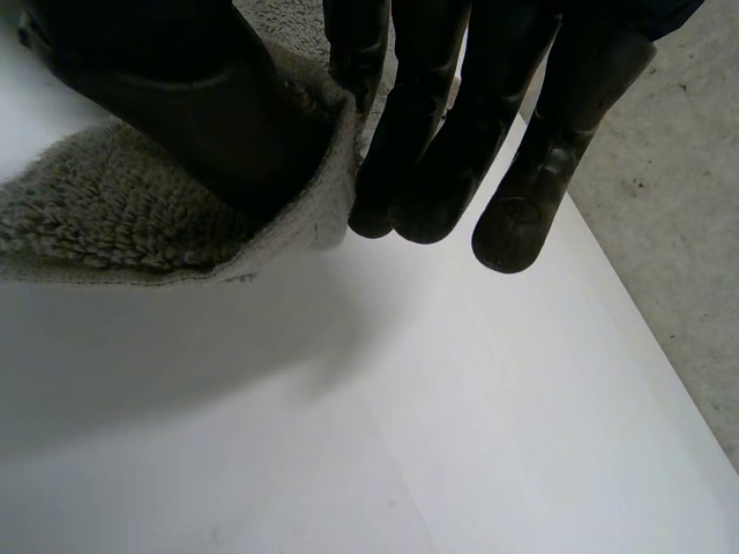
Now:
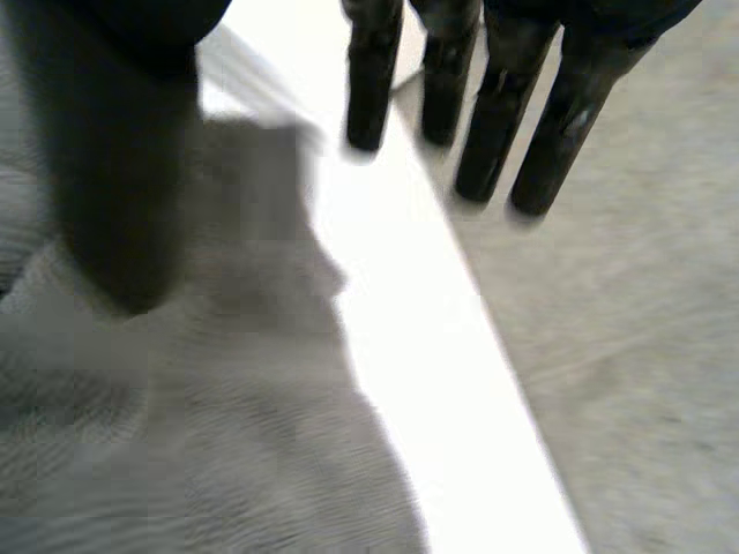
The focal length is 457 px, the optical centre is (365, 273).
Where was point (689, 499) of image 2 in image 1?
[667, 139]
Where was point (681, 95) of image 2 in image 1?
out of view
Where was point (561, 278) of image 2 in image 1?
out of view
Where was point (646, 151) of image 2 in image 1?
out of view
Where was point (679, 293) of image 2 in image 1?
out of view
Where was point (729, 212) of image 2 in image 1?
out of view
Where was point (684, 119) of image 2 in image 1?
out of view
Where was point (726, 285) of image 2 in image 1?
out of view
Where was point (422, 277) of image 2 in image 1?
out of view
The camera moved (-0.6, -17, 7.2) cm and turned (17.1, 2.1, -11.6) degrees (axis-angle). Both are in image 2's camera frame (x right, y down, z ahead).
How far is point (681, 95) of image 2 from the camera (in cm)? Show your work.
In image 1: out of view, so can't triangulate
Estimated depth: about 58.8 cm
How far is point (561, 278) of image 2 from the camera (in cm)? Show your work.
In image 1: out of view, so can't triangulate
Estimated depth: about 62.4 cm
